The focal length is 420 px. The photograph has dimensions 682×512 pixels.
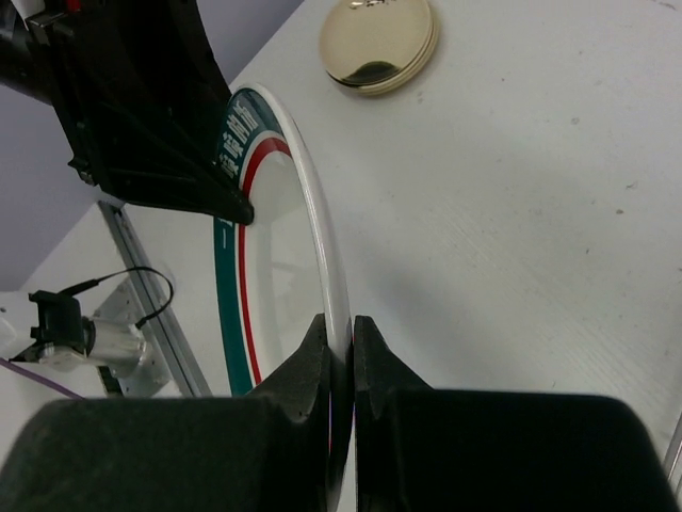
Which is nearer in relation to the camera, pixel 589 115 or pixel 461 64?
pixel 589 115

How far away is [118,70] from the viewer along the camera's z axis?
0.621 ft

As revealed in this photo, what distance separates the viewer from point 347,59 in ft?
1.828

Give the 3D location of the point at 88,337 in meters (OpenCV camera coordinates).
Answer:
(-0.337, 0.103, 0.544)

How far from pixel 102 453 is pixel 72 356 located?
1.966ft

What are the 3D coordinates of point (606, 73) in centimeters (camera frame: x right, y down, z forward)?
(26.9, -19.2, 42.8)

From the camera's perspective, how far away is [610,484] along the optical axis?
0.030 m

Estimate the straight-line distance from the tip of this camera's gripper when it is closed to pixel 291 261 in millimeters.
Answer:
86

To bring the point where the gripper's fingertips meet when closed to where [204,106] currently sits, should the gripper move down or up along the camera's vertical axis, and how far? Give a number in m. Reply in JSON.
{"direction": "up", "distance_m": 0.109}

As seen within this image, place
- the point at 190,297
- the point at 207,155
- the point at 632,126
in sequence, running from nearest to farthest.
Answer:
the point at 207,155
the point at 632,126
the point at 190,297

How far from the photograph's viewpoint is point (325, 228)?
0.119 meters

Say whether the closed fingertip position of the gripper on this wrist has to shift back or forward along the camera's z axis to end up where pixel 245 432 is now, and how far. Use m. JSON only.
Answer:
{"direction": "back", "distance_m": 0.115}

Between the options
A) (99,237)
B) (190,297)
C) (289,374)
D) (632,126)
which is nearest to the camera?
(289,374)

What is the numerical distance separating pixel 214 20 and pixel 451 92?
0.402 m

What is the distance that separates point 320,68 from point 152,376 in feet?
1.637

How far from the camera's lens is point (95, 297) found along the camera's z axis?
68.6 centimetres

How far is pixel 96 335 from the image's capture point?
1.816ft

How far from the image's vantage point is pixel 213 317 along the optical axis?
0.579m

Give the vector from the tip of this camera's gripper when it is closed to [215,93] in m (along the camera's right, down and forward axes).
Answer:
(-0.071, -0.116, 0.085)

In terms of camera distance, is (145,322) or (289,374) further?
(145,322)

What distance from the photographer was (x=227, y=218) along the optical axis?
9.58 inches

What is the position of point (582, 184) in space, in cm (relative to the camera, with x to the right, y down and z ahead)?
(23.4, -7.4, 41.2)

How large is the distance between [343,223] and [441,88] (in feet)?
0.669

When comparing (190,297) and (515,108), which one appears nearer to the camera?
(515,108)

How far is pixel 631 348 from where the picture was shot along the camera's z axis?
361 mm

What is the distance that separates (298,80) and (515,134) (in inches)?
12.96

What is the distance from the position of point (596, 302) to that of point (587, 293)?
0.010 meters
